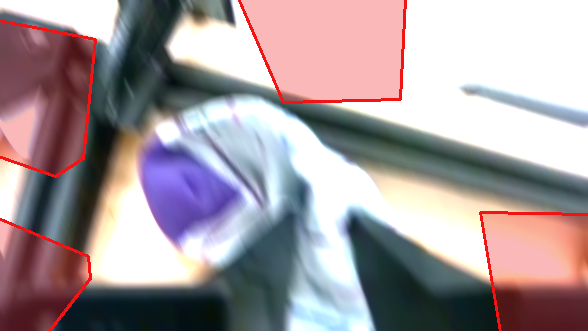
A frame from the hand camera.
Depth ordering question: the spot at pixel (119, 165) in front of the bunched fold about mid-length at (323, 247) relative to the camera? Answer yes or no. No
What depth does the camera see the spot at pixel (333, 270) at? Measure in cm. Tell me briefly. Estimated at 10.5 cm.
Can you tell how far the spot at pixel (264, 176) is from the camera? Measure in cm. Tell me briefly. Looks like 11.6 cm.
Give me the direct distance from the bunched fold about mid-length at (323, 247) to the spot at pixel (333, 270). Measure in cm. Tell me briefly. I'd say 0.9 cm.
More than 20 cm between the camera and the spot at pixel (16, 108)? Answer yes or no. No
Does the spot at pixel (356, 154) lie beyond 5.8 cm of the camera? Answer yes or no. Yes
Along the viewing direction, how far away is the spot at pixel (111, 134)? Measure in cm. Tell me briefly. 12.7 cm from the camera.
